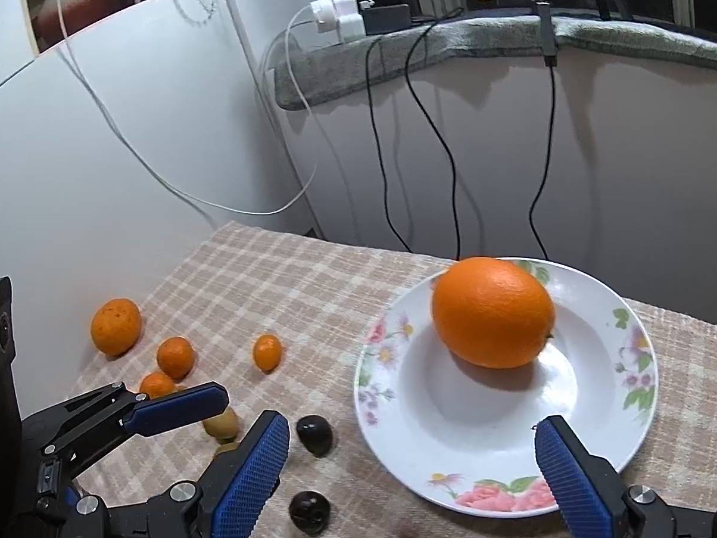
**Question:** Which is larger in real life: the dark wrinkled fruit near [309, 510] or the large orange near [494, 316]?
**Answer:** large orange

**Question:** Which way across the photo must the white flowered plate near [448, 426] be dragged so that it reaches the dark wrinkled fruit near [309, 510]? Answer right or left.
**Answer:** left

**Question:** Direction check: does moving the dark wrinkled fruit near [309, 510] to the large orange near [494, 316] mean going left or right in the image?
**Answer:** right

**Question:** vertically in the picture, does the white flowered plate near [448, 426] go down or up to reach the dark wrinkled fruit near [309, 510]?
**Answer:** down

